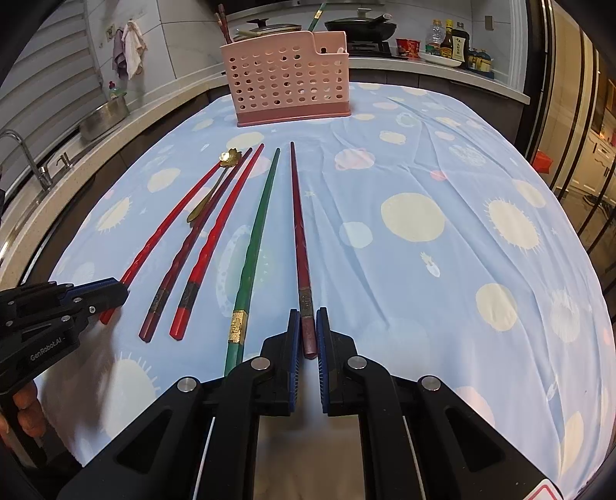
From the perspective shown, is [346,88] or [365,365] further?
[346,88]

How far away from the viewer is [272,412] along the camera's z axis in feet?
0.20

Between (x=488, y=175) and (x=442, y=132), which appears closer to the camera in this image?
(x=488, y=175)

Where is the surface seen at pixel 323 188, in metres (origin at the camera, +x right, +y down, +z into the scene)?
(0.012, -0.060, 0.197)

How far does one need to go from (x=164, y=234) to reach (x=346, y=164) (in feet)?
0.60

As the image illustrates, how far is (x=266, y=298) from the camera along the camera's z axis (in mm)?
138

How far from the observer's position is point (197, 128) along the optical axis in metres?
0.37

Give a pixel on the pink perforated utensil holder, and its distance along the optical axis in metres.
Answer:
(287, 80), 0.272 metres

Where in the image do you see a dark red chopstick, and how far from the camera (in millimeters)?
(186, 249), 168 millimeters

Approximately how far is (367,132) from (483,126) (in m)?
0.27

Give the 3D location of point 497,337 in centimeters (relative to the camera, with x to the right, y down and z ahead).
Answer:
(11.1, 4.6, 10.2)

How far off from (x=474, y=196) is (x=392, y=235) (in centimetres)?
10.7

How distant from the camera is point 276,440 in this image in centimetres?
8.8

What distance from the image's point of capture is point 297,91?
0.943 feet

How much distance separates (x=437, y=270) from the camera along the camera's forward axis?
0.14m

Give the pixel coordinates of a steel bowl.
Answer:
(103, 114)

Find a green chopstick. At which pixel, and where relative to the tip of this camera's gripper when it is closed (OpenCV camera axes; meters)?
(255, 239), offset (-0.039, -0.051, 0.038)

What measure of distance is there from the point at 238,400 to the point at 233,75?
38.6 centimetres

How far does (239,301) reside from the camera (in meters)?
0.14

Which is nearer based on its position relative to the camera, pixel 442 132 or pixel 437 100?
pixel 442 132

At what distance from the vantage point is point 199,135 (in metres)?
0.34
